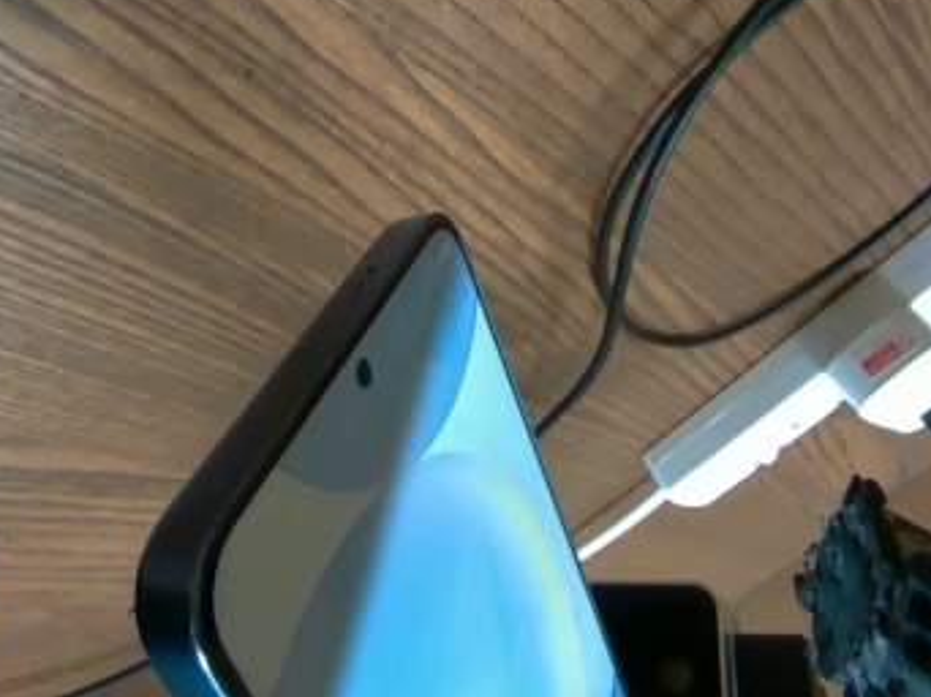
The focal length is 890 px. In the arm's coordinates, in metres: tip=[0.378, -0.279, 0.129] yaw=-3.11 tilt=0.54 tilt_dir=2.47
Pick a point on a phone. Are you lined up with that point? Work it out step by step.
Phone: pixel (366, 584)
Spot straight below the gripper: (385, 504)
Gap right in the image ≈ -0.005 m
Gap up in the image ≈ -0.003 m
Image right, in the arm's axes = (cos(yaw), sin(yaw)) = (cos(-3.11), sin(-3.11)) = (-1.000, -0.032)
Image up, in the arm's axes = (-sin(yaw), cos(yaw)) = (0.032, -1.000)
Move = gap right · image right + gap up · image up = -0.005 · (-1.000, -0.032) + (-0.003) · (0.032, -1.000) = (0.005, 0.003) m
Goal = tip + move = (0.378, -0.279) + (0.005, 0.003) = (0.383, -0.276) m
Distance to move = √(0.005² + 0.003²) = 0.006 m
Lined up (within 0.02 m)? 0.006 < 0.02, so yes
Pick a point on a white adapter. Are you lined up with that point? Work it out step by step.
White adapter: pixel (875, 358)
Spot straight below the gripper: (385, 504)
Gap right in the image ≈ 0.269 m
Gap up in the image ≈ -0.227 m (measured parallel to the ground, though from here the point appears above the landing spot)
Image right, in the arm's axes = (cos(yaw), sin(yaw)) = (cos(-3.11), sin(-3.11)) = (-1.000, -0.032)
Image up, in the arm's axes = (-sin(yaw), cos(yaw)) = (0.032, -1.000)
Move = gap right · image right + gap up · image up = 0.269 · (-1.000, -0.032) + (-0.227) · (0.032, -1.000) = (-0.276, 0.218) m
Goal = tip + move = (0.378, -0.279) + (-0.276, 0.218) = (0.102, -0.061) m
Distance to move = √((-0.276)² + 0.218²) = 0.352 m
Lined up (within 0.02 m)? 0.352 ≥ 0.02, so no
